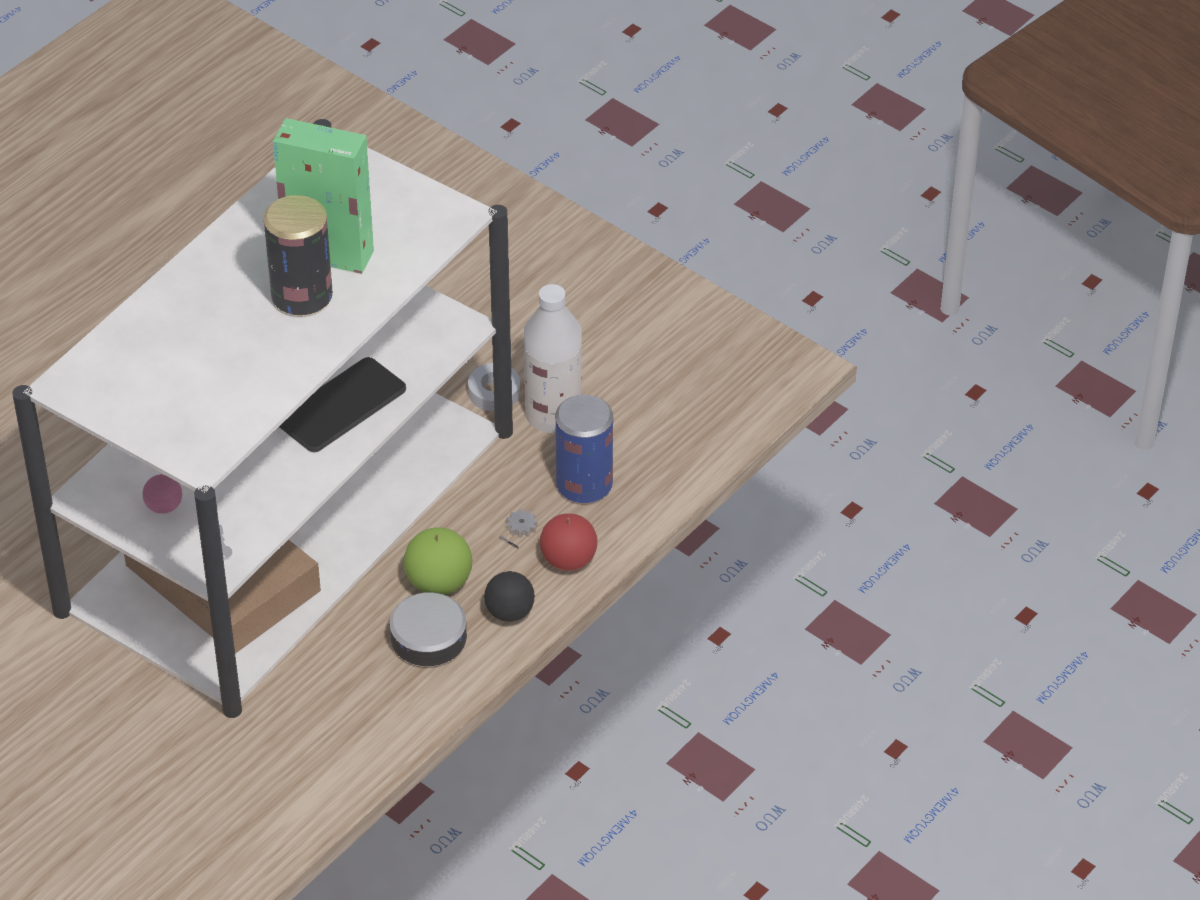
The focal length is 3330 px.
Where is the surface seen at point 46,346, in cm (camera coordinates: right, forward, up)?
(-66.9, 402.2, 12.5)

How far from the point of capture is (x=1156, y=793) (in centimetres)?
440.7

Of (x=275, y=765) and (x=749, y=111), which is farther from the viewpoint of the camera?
(x=749, y=111)

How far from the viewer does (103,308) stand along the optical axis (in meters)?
4.066

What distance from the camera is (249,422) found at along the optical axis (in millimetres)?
3449

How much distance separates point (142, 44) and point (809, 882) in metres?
1.406

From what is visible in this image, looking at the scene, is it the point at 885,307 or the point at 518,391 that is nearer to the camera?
the point at 518,391

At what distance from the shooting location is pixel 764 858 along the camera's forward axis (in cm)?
433.4

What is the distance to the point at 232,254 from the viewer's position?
3617 millimetres

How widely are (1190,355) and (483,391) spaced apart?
1.431 metres

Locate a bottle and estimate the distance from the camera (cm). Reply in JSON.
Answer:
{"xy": [551, 358], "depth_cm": 383.5}

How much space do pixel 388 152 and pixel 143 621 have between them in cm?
81.9

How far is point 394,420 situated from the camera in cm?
369.2

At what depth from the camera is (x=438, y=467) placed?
12.736 ft

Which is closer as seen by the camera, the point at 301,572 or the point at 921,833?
the point at 301,572

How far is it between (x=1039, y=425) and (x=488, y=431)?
1213 mm

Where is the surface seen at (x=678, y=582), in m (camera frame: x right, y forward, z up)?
(0.110, 4.651, -0.185)

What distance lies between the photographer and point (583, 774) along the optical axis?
442.5 centimetres
